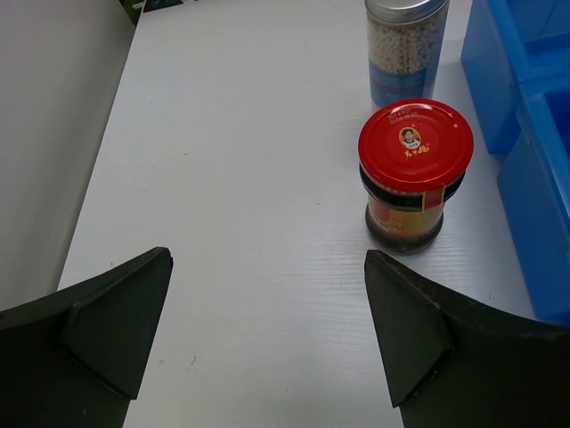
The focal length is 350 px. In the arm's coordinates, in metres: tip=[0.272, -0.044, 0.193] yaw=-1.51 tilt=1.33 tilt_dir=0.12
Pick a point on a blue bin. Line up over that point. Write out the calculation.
Blue bin: pixel (533, 180)
Where the gripper would land: (319, 322)
Gap right in the image ≈ 0.164 m
Gap up in the image ≈ 0.080 m
Image right, in the arm's axes = (cos(yaw), sin(yaw)) = (cos(-1.51), sin(-1.51)) = (0.061, -0.998)
Image up, in the arm's axes = (-sin(yaw), cos(yaw)) = (0.998, 0.061)
Move = gap right · image right + gap up · image up = 0.164 · (0.061, -0.998) + 0.080 · (0.998, 0.061) = (0.090, -0.159) m
New position = tip + move = (0.272, -0.044) + (0.090, -0.159) = (0.362, -0.203) m
Length of the move = √(0.090² + (-0.159)²) = 0.183 m
Lined up before the move (within 0.02 m)? 0.183 ≥ 0.02, so no
